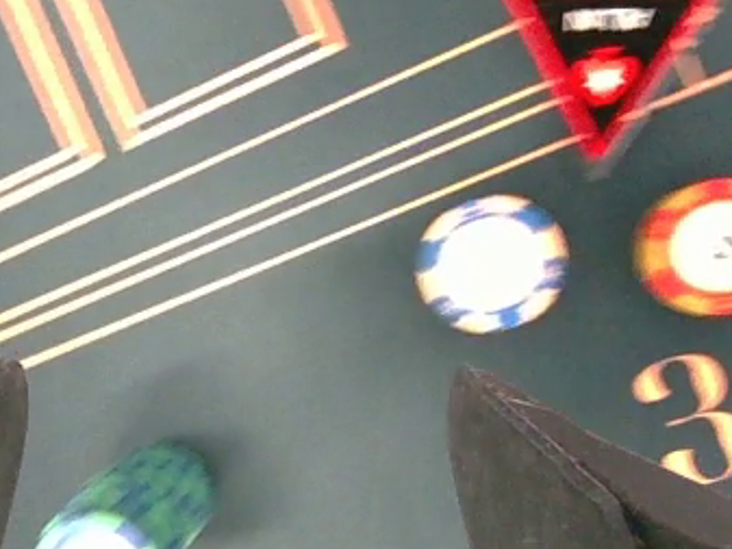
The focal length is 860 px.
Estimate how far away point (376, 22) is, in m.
0.272
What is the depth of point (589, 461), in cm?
9.8
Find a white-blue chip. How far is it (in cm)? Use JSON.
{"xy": [491, 257], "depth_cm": 25.5}
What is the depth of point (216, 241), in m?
0.296
